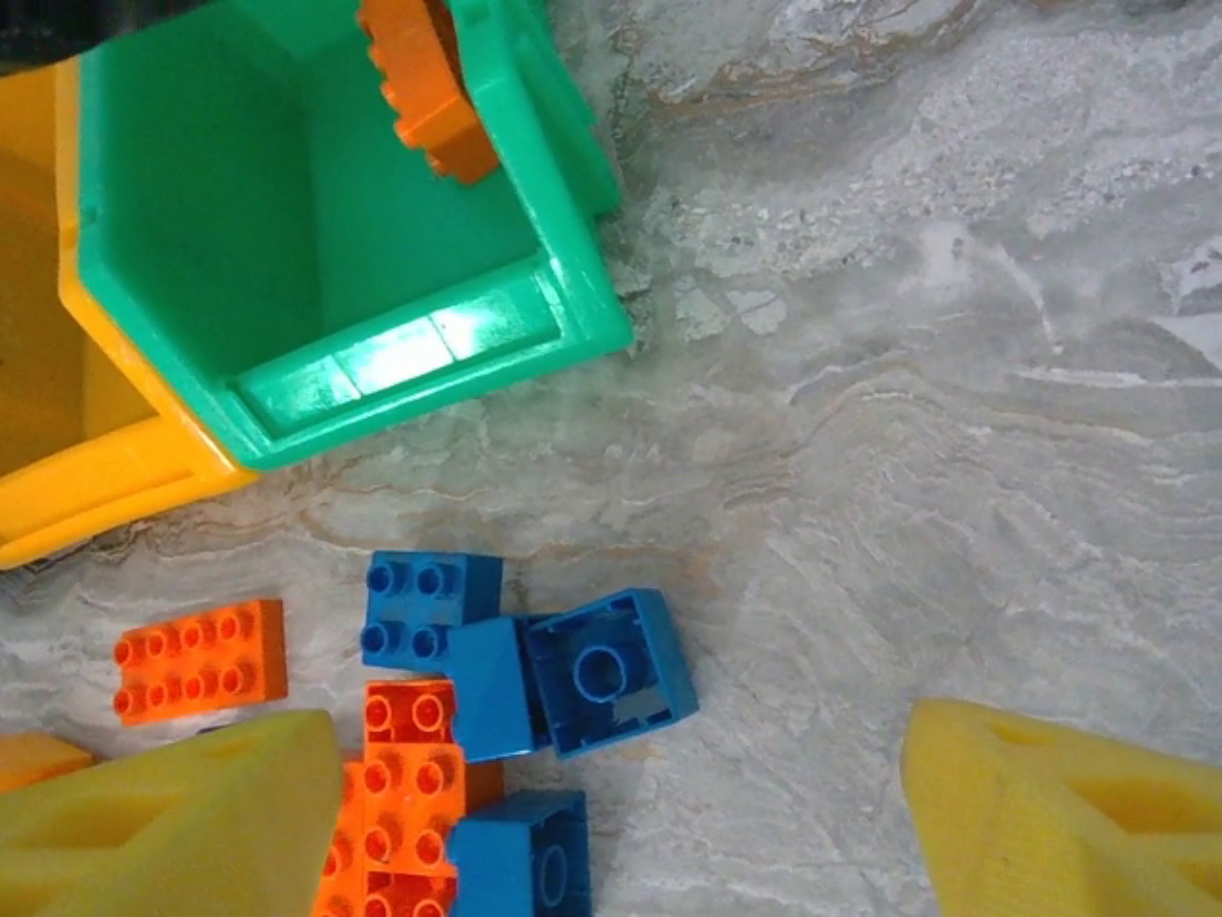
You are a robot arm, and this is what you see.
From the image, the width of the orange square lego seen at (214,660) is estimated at 3.1 centimeters.
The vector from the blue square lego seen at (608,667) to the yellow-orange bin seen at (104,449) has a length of 16.5 centimeters.
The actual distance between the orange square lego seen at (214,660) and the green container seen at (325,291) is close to 12.5 centimeters.
